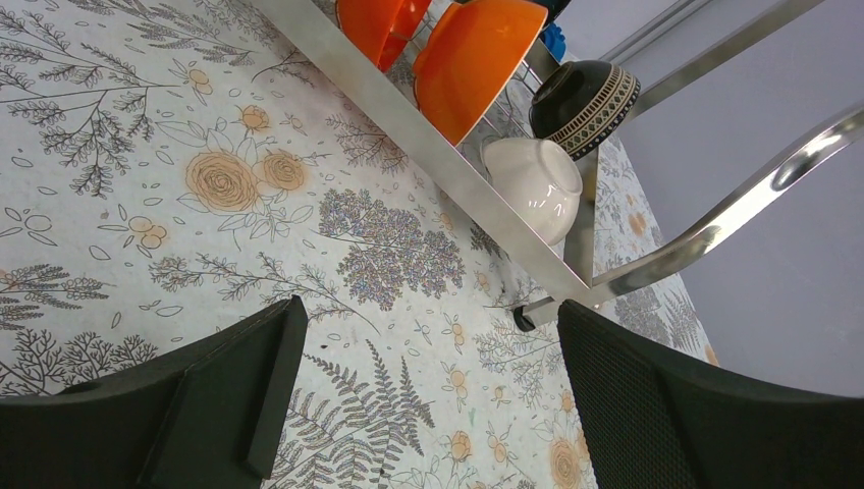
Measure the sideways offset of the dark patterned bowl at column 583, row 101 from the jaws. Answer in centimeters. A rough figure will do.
14 right
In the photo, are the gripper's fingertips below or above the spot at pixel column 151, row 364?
Above.
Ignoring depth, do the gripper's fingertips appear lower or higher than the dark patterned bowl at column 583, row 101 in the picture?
Lower.
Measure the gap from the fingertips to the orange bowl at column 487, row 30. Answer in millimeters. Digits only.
202
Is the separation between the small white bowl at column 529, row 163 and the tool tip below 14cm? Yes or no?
No.
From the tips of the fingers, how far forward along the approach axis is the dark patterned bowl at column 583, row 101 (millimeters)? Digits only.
272
